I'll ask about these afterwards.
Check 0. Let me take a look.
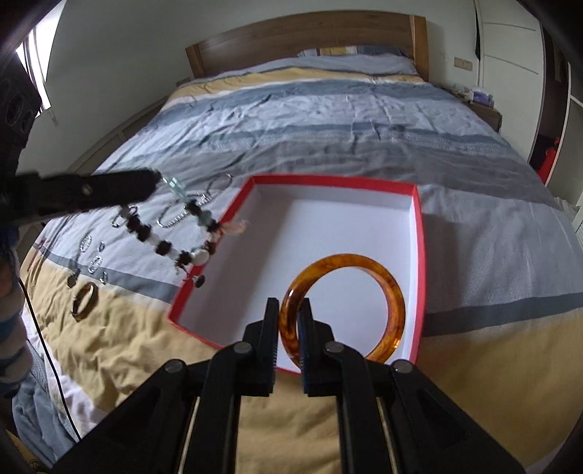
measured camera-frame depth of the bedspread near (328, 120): 47.9 cm
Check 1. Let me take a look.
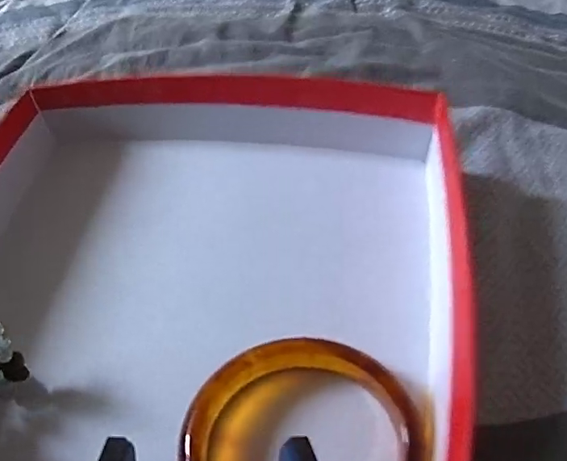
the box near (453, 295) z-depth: 15.2 cm
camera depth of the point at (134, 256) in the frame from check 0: 28.8 cm
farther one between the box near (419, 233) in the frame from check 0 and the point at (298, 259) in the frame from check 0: the point at (298, 259) in the frame from check 0
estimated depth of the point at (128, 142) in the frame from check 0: 86.1 cm
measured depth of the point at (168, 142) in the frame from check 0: 62.8 cm
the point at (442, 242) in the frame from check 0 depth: 20.6 cm
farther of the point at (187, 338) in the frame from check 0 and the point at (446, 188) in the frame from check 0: the point at (446, 188) in the frame from check 0
